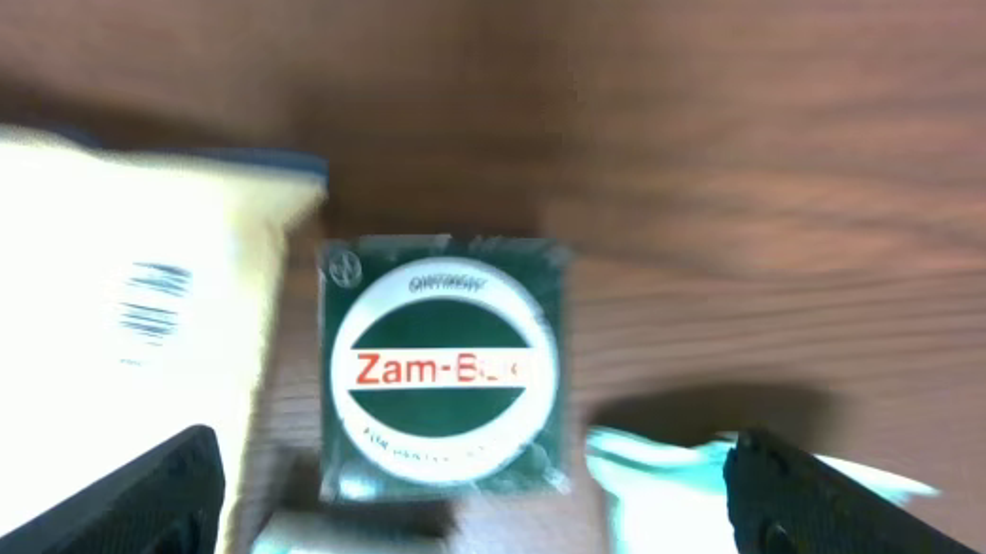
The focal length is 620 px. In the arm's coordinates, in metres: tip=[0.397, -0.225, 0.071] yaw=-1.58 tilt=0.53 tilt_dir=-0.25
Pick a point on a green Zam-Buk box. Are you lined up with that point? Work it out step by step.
Green Zam-Buk box: pixel (441, 369)
Where the gripper would land: (437, 403)
Offset right in the image ≈ 0.001 m
Offset up in the image ≈ 0.007 m
Image right, in the arm's axes = (cos(yaw), sin(yaw)) = (cos(-1.58), sin(-1.58)) = (-0.009, -1.000)
Image up, in the arm's axes = (-sin(yaw), cos(yaw)) = (1.000, -0.009)
Move = offset right · image right + offset up · image up = 0.001 · (-0.009, -1.000) + 0.007 · (1.000, -0.009) = (0.007, -0.001) m
Goal = tip + move = (0.397, -0.225) + (0.007, -0.001) = (0.404, -0.226) m
Distance to move = √(0.007² + (-0.001)²) = 0.007 m
Lined up (within 0.02 m)? 0.007 < 0.02, so yes
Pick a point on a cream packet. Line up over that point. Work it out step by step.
Cream packet: pixel (50, 322)
Where the gripper would land: (437, 403)
Offset right in the image ≈ -0.079 m
Offset up in the image ≈ 0.019 m
Image right, in the arm's axes = (cos(yaw), sin(yaw)) = (cos(-1.58), sin(-1.58)) = (-0.009, -1.000)
Image up, in the arm's axes = (-sin(yaw), cos(yaw)) = (1.000, -0.009)
Move = offset right · image right + offset up · image up = -0.079 · (-0.009, -1.000) + 0.019 · (1.000, -0.009) = (0.020, 0.079) m
Goal = tip + move = (0.397, -0.225) + (0.020, 0.079) = (0.417, -0.146) m
Distance to move = √(0.020² + 0.079²) = 0.081 m
Lined up before the move (within 0.02 m)? 0.081 ≥ 0.02, so no
